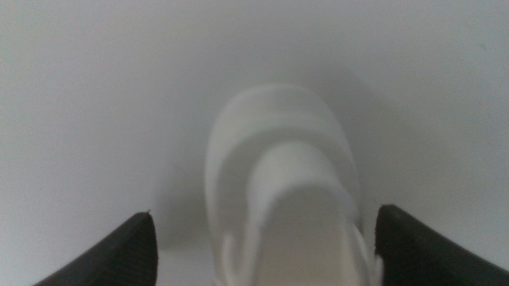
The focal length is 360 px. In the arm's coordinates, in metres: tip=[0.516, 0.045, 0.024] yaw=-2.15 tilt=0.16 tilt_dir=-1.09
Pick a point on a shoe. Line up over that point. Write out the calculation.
Shoe: pixel (282, 199)
Spot straight below the gripper: (269, 229)
Gap right in the picture ≈ 0.005 m
Gap up in the picture ≈ 0.009 m
Picture right, in the arm's axes = (cos(yaw), sin(yaw)) = (cos(-2.15), sin(-2.15)) = (-0.547, -0.837)
Picture up, in the arm's axes = (-sin(yaw), cos(yaw)) = (0.837, -0.547)
Move = gap right × picture right + gap up × picture up = 0.005 × (-0.547, -0.837) + 0.009 × (0.837, -0.547) = (0.005, -0.009) m
Goal = tip + move = (0.516, 0.045) + (0.005, -0.009) = (0.521, 0.036) m
Length of the move = √(0.005² + (-0.009)²) = 0.010 m
Already lined up (within 0.02 m)? 0.010 < 0.02, so yes
